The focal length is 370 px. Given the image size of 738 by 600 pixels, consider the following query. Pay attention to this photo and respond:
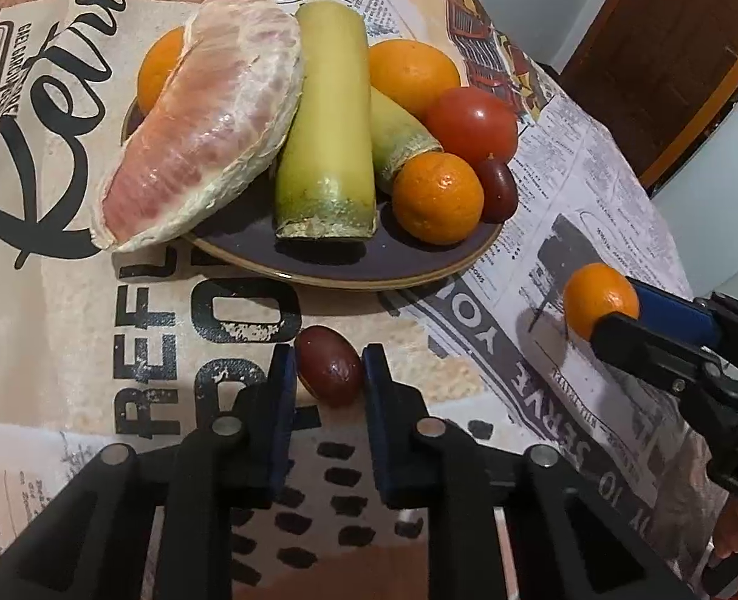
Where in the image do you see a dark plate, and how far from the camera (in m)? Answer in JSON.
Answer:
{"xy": [367, 266], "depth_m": 0.131}

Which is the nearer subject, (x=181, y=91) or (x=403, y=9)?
(x=181, y=91)

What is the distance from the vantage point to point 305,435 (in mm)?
118

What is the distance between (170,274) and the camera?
0.12 m

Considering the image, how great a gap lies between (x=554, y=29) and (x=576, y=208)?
206.4 centimetres

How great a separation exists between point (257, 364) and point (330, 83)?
105 millimetres

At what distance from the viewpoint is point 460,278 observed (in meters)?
0.16

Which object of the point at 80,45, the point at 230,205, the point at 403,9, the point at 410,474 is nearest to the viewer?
the point at 410,474

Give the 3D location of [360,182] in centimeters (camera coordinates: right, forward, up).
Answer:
(-0.2, 12.0, 3.9)

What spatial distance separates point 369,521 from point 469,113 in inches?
6.70

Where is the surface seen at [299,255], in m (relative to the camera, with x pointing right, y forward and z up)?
(-0.023, 0.123, 0.015)

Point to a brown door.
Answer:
[695,9]

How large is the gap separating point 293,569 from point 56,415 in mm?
94

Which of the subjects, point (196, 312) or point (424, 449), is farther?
point (196, 312)

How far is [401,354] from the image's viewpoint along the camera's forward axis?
0.14 meters

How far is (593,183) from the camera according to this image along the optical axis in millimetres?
248

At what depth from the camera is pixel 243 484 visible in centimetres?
6.7

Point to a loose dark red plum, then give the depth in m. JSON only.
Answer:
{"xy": [328, 366], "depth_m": 0.119}

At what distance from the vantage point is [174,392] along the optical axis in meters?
0.11

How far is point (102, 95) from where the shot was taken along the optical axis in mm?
154
